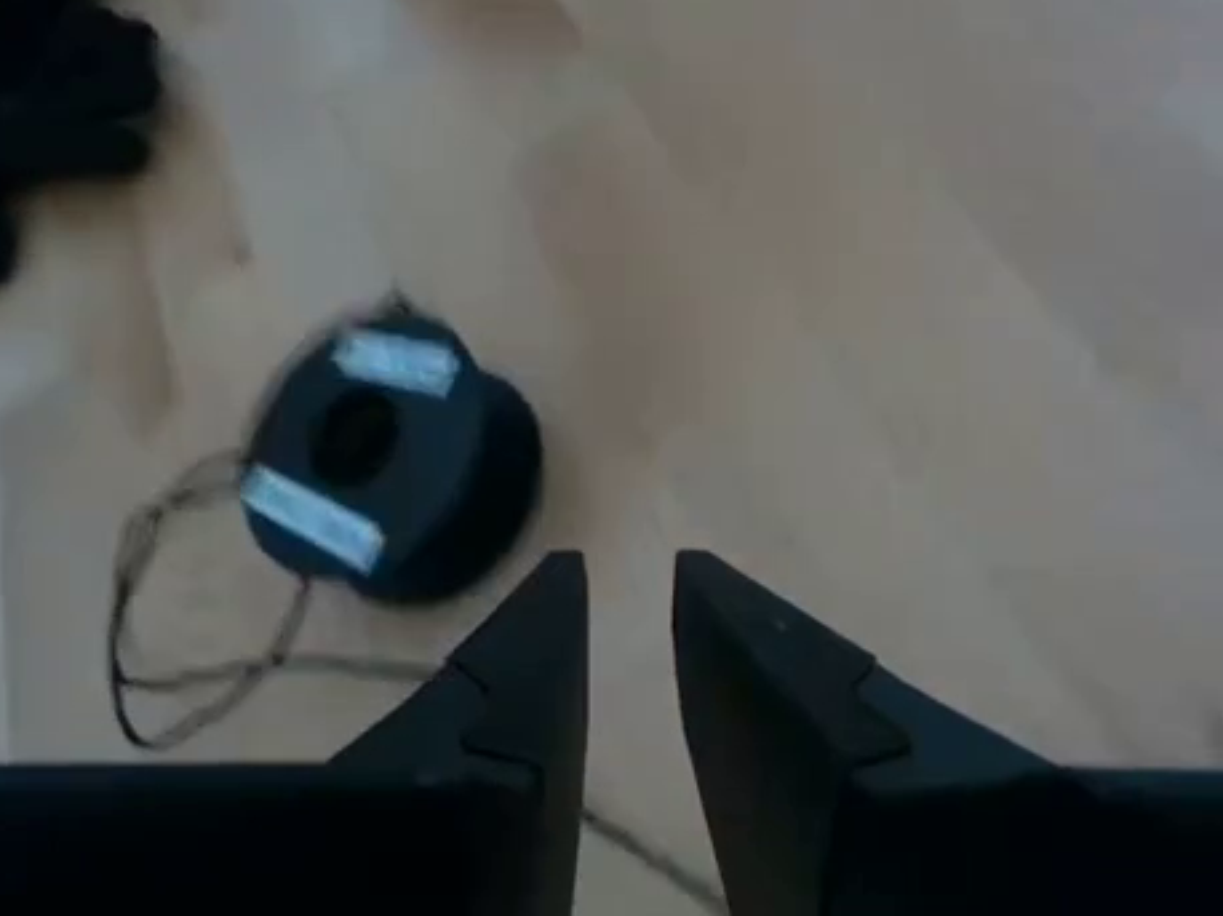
Q1. Tell me how far into the scene the small round black spool near (x=393, y=449) sits, measured from the camera. [m] No need to be exact.
A1. Around 0.19 m

Q2. How wide must the gripper open to fit around the small round black spool near (x=393, y=449)? [m] No need to be exact.
A2. Around 0.07 m

